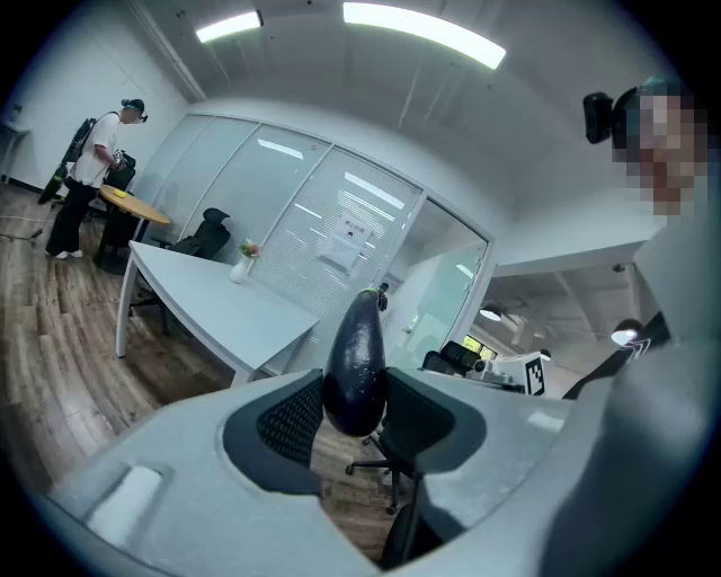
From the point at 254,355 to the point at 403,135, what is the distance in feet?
8.297

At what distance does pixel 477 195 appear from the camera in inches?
64.91

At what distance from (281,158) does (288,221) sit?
838 mm

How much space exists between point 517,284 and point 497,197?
5.692 feet

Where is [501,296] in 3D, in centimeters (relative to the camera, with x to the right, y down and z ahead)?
(293.5, 19.0, 294.4)

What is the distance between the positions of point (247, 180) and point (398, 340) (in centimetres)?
261.9

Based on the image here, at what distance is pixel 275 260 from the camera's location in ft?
4.970

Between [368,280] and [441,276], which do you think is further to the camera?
[441,276]

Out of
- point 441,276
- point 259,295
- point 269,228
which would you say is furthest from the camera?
point 441,276

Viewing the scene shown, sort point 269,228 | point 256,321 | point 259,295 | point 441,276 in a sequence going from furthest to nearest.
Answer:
point 441,276 → point 269,228 → point 259,295 → point 256,321

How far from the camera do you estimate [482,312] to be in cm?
328.5

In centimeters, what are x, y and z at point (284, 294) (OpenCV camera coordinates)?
(-71.4, 6.4, 151.2)

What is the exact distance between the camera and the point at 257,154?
4.998ft

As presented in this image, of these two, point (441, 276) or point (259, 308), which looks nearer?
point (259, 308)

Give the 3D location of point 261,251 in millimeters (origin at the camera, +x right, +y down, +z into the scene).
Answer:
(-965, -352, 1507)

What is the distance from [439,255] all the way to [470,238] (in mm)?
417

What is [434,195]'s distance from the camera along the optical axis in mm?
1595

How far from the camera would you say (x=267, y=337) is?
67.5 centimetres

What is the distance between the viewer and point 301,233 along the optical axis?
1537 mm

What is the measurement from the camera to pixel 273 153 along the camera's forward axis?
1538 millimetres

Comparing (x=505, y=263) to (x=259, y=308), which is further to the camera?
(x=505, y=263)

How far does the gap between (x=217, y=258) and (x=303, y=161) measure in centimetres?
138.8

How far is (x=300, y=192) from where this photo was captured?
60.82 inches
